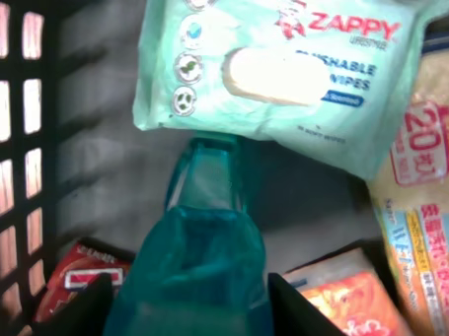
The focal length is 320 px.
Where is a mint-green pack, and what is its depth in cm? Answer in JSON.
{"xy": [242, 57], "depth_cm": 13.7}
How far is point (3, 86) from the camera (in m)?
0.133
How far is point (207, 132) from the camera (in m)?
0.167
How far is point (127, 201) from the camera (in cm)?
19.6
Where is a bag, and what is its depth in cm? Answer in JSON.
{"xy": [432, 187], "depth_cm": 15.4}
